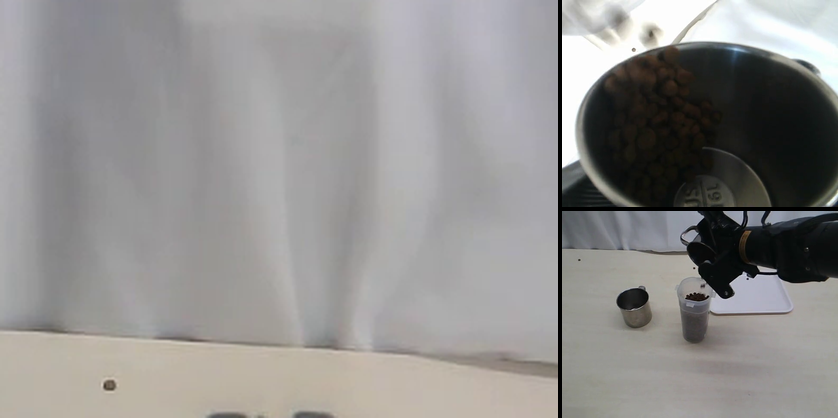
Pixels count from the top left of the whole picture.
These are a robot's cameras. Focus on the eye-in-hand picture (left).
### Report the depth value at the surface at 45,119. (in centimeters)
67.6 cm

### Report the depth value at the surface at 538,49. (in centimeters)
64.5 cm

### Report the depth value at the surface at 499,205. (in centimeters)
67.3 cm

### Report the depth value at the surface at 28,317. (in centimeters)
72.5 cm

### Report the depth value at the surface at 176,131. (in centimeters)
67.3 cm

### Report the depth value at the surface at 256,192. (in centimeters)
68.0 cm

